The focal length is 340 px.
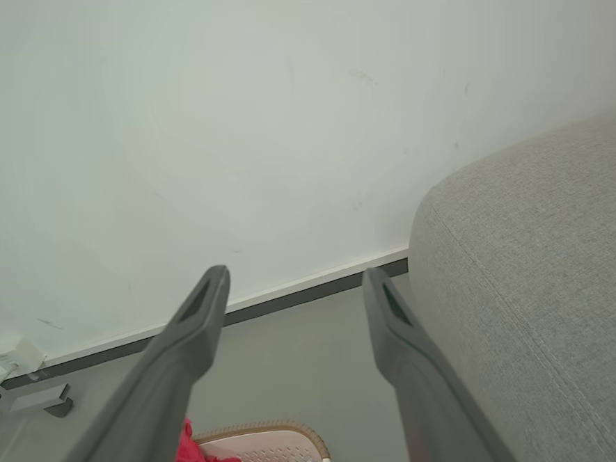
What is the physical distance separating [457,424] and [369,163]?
2.057ft

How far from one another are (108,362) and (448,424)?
3.516 feet

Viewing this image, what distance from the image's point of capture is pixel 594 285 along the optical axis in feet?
0.728

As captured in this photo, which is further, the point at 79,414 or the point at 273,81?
the point at 79,414

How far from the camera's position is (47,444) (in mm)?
738

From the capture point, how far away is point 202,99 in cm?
59.0

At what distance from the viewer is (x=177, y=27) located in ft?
1.752

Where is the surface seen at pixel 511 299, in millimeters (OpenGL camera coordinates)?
(155, -52, -259)

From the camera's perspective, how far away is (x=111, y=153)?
0.629 m

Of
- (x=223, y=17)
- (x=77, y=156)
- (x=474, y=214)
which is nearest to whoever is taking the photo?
(x=474, y=214)

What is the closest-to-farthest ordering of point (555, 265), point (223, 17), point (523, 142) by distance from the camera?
point (555, 265), point (523, 142), point (223, 17)

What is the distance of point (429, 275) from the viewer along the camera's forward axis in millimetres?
379

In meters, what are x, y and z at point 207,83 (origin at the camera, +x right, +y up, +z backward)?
(-0.168, 0.245, -0.576)

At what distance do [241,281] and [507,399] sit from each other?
0.632m

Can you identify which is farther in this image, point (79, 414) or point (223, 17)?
point (79, 414)

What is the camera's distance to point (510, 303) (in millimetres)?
258

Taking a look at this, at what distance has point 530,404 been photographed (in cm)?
21.6

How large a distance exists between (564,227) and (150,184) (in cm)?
64.8

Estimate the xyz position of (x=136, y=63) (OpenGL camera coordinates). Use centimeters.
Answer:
(-27.6, 27.0, -55.6)

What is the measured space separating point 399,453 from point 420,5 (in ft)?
2.211

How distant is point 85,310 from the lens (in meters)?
0.823

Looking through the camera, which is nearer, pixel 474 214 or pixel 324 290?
pixel 474 214

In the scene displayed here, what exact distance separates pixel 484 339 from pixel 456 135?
0.470m
